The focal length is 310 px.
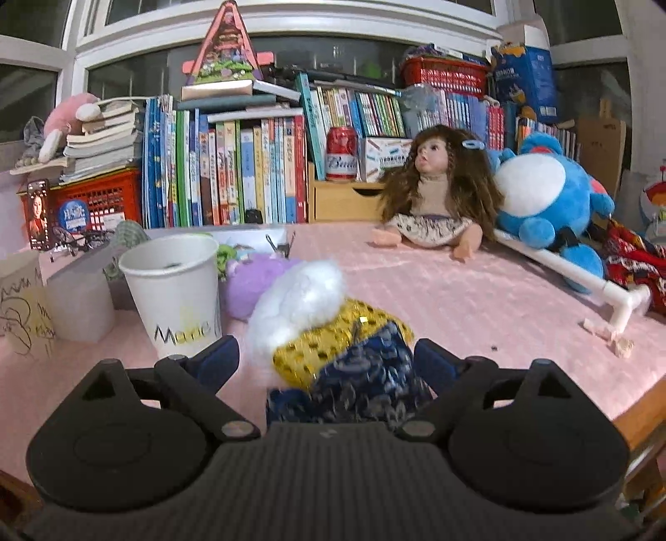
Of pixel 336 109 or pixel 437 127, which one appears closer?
pixel 437 127

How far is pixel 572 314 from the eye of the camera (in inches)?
10.93

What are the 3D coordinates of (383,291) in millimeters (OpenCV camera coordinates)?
(61, 29, 347)

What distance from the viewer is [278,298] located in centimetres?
21.2

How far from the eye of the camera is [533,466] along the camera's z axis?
0.127 ft

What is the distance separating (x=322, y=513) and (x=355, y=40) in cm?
95.5

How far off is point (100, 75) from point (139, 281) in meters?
0.980

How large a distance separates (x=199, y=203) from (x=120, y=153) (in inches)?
8.36

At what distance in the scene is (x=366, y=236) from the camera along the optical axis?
21.69 inches

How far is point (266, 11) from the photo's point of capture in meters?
0.608

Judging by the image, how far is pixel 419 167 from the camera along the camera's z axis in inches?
19.94

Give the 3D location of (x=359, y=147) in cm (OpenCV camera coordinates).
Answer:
(6.1, -24.5, 60.9)

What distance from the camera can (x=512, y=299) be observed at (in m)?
0.320

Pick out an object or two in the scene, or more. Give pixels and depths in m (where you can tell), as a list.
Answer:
- gold sequined band (328, 339)
- doll (433, 200): 0.495 m
- blue plush (549, 204): 0.356 m
- white pipe (582, 274): 0.298 m

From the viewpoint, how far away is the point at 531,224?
367mm

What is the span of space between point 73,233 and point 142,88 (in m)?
0.519

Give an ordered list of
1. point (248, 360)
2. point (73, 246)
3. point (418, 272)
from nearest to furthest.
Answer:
1. point (248, 360)
2. point (418, 272)
3. point (73, 246)

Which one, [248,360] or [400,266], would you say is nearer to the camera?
[248,360]
